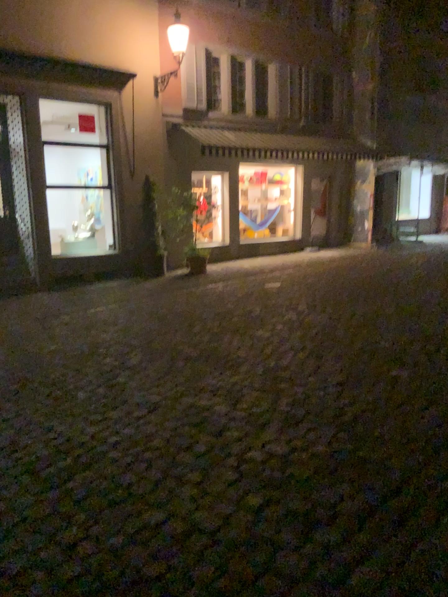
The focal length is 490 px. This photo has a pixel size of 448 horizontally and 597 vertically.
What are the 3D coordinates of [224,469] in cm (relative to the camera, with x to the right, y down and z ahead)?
(1, 103, 289)

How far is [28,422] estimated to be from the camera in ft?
12.4

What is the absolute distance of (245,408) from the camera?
3.76m

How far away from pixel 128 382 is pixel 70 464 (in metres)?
1.43

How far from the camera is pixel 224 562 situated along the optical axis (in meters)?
2.12

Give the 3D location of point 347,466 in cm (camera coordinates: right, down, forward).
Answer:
(71, 99, 281)

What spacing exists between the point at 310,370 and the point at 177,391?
1.22 metres

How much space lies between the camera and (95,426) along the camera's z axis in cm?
360

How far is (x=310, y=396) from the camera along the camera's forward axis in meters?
3.88

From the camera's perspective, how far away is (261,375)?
176 inches

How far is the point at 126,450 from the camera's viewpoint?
10.5 feet

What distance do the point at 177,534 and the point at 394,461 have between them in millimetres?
1276

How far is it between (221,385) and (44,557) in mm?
2252

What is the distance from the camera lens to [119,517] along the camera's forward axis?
249cm

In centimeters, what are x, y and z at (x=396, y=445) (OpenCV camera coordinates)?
(105, 93, 299)

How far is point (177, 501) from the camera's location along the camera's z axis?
2.60 meters
